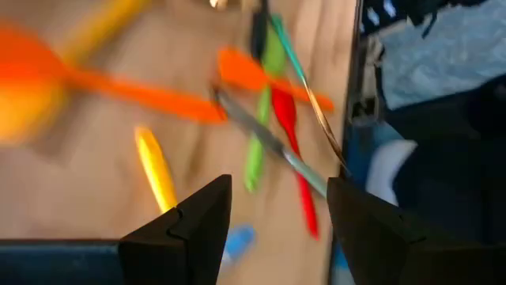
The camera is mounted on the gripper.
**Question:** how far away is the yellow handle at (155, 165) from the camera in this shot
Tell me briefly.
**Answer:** Roughly 21.0 centimetres from the viewpoint.

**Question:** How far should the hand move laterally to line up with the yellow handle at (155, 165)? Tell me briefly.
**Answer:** Probably 9.2 centimetres left.

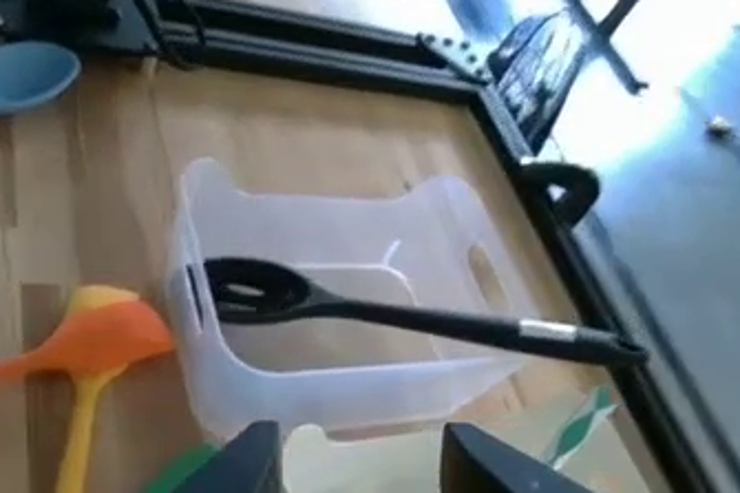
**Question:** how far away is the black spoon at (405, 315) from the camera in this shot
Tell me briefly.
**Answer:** Roughly 40.7 centimetres from the viewpoint.

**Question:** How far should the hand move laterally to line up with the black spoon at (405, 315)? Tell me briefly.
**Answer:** Probably 4.6 centimetres right.

